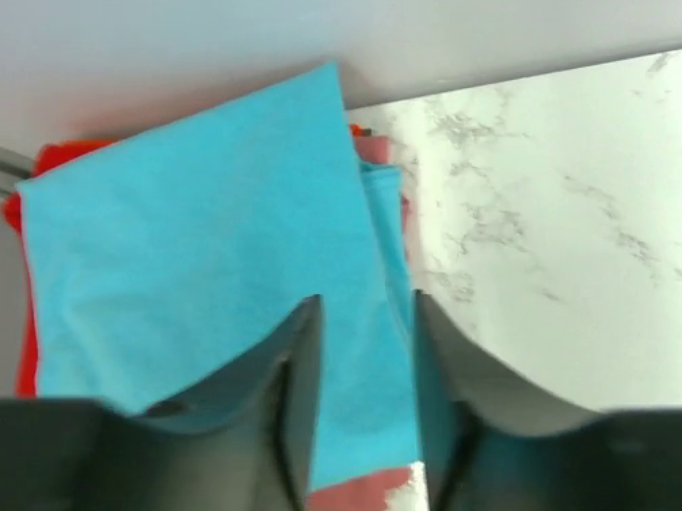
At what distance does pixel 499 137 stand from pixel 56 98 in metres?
0.283

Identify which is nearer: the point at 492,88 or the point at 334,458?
the point at 334,458

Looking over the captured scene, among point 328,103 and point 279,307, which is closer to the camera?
point 279,307

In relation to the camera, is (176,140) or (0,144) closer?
(176,140)

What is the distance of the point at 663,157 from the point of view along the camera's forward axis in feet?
1.000

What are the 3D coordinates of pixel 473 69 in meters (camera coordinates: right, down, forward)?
(0.086, -0.120, 0.334)

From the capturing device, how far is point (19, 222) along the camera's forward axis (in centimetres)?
36.9

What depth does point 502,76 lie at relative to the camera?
0.344 metres

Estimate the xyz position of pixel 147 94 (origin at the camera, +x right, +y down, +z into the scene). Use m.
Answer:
(-0.123, -0.103, 0.343)

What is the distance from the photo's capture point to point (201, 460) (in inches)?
1.84

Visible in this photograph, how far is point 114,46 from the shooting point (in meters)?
0.290

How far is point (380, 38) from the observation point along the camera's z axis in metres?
0.295

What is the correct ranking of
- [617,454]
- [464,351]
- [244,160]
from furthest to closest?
[244,160]
[464,351]
[617,454]

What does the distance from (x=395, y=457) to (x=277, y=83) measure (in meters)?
0.232

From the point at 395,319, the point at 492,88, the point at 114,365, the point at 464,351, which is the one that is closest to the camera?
the point at 464,351

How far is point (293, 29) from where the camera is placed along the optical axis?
0.282 metres

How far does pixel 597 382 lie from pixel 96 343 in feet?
0.930

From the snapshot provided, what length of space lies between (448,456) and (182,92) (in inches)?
12.71

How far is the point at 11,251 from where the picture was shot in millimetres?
444

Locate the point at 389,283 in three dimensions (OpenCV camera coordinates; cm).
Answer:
(2.7, 1.5, 28.7)

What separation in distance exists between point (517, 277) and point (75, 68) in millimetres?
287

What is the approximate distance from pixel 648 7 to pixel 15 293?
1.618 feet

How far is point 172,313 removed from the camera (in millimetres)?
296
